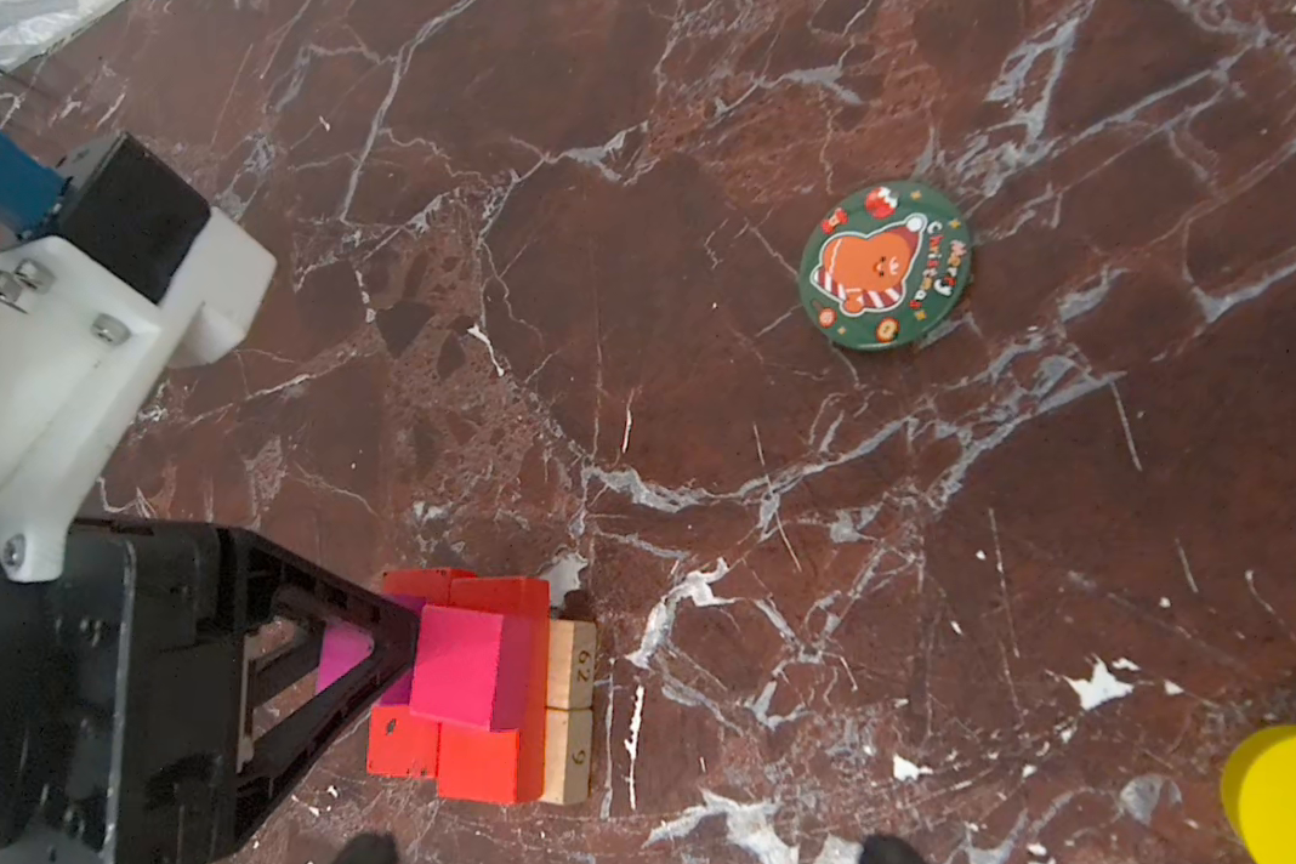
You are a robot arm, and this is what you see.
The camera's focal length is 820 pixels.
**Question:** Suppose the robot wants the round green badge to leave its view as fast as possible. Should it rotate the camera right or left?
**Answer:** left

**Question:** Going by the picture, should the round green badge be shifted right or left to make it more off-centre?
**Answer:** right

